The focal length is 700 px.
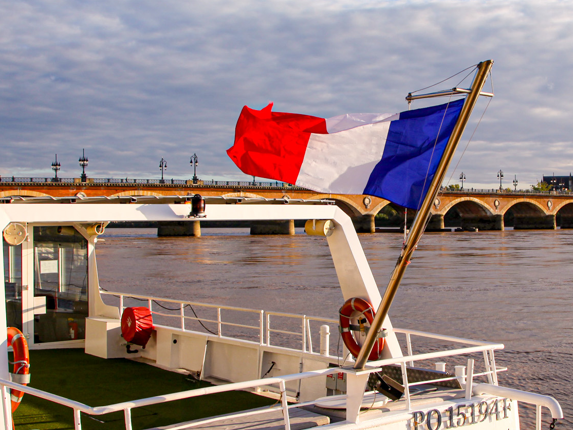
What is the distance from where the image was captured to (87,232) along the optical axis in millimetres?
10486

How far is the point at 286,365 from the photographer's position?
8.32 metres

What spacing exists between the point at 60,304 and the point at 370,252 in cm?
4724

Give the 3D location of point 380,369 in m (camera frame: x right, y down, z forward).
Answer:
(0.88, 1.45, 6.50)

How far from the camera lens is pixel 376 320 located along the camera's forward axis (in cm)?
530

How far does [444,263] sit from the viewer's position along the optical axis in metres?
48.9

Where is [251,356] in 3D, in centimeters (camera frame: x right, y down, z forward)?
(-44, 179, 874)

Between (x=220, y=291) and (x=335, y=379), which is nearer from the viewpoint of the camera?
(x=335, y=379)

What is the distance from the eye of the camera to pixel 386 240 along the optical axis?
77.3 m

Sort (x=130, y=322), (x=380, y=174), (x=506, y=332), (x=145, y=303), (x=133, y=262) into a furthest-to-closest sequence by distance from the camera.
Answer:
1. (x=133, y=262)
2. (x=145, y=303)
3. (x=506, y=332)
4. (x=130, y=322)
5. (x=380, y=174)

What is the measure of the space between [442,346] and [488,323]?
5.00m

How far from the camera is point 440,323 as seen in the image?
79.1ft

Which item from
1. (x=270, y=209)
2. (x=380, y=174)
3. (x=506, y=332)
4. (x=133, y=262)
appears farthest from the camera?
(x=133, y=262)

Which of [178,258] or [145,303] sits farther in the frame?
[178,258]

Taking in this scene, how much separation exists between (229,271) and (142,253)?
904 inches

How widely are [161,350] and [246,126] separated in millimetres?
5497

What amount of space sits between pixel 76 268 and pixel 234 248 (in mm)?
58542

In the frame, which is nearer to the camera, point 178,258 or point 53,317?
point 53,317

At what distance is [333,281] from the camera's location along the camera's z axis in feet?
121

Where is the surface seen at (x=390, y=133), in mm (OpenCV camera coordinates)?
(800, -619, 5433)

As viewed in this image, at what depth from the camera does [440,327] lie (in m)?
23.1

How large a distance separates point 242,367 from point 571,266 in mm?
41296

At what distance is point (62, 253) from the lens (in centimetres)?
1061
